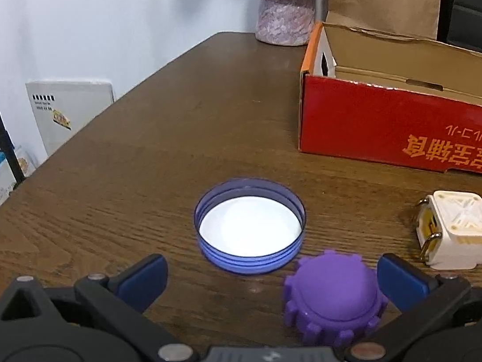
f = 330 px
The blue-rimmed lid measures 6.8 centimeters across.
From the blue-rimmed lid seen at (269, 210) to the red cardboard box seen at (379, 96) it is 11.5 centimeters.
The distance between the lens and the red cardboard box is 22.9 centimeters.
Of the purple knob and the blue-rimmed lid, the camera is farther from the blue-rimmed lid.
